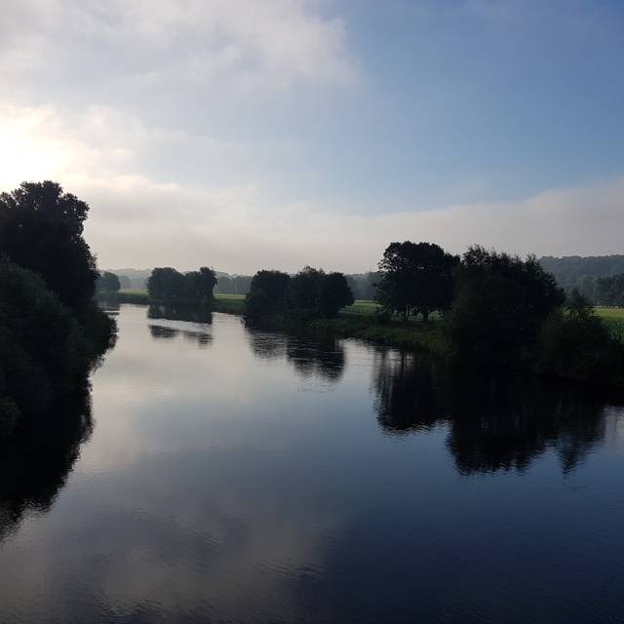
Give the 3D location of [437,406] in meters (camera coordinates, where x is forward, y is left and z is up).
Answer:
(39.16, -9.07, -6.81)

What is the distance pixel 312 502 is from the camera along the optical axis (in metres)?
21.1

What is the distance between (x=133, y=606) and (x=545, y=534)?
45.5 feet

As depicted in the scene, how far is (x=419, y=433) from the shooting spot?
31969 mm

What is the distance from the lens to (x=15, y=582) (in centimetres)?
1480

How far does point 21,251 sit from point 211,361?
20373 mm

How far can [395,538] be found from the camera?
60.0ft

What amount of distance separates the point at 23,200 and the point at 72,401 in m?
52.4

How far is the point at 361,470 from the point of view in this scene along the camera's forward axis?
82.2 ft

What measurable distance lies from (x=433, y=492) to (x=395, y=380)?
26024 mm

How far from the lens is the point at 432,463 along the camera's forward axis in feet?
87.0

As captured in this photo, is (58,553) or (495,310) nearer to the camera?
(58,553)

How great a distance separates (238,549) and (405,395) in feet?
88.8

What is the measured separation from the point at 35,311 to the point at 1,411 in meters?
9.02

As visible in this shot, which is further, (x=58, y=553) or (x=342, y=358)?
(x=342, y=358)

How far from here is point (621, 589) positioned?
1576cm

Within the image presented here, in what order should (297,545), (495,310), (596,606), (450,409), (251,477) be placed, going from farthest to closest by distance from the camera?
(495,310)
(450,409)
(251,477)
(297,545)
(596,606)

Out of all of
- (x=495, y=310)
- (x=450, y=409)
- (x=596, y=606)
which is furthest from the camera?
(x=495, y=310)

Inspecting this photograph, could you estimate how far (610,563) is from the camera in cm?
1727

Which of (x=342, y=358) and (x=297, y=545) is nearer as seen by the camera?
(x=297, y=545)

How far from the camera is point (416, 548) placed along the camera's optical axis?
1762cm

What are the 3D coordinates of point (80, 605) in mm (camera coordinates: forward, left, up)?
(13898, 5951, -7555)

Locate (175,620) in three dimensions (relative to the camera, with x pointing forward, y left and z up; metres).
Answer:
(13.41, 3.37, -7.65)
